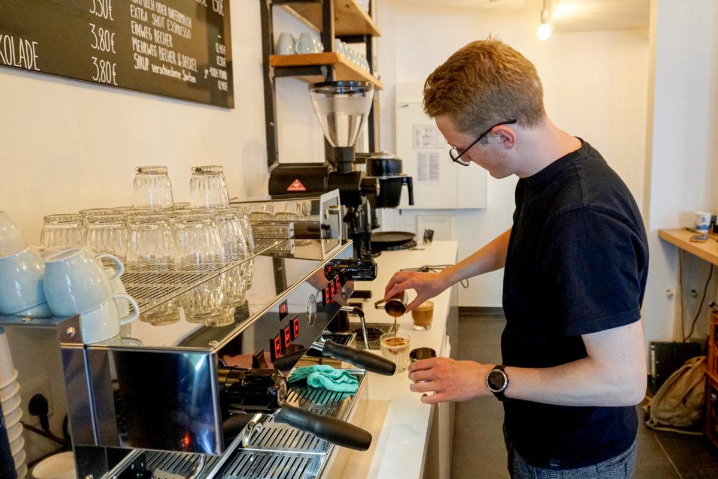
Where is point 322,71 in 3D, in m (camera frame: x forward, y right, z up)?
(2.22, -0.15, 0.68)

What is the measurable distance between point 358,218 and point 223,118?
0.64 m

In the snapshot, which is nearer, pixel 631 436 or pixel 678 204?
pixel 631 436

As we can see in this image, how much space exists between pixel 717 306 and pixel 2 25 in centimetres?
329

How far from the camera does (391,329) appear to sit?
1.92 m

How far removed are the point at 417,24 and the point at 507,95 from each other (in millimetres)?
4154

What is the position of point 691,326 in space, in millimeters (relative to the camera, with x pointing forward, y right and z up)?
(3361, 2043, -531)

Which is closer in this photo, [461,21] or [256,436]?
[256,436]

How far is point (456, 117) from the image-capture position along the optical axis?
1.17 metres

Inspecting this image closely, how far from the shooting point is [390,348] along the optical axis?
1583 millimetres

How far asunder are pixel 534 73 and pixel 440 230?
4.02 metres

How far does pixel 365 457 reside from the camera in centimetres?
118

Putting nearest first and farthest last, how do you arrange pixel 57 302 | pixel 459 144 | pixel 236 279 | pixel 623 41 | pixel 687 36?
1. pixel 57 302
2. pixel 236 279
3. pixel 459 144
4. pixel 687 36
5. pixel 623 41

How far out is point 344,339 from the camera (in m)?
1.63

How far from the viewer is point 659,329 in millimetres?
3426

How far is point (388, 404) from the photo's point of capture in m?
1.41

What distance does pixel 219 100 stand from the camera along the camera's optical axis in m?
1.81

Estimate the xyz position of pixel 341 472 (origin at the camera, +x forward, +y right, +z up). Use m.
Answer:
(1.12, -0.03, -0.48)

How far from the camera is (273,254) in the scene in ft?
4.01

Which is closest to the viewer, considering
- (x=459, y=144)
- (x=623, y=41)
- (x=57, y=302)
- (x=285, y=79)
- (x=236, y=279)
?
(x=57, y=302)

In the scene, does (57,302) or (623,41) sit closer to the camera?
(57,302)

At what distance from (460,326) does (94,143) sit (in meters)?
4.06

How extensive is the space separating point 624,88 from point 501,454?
3.36 metres
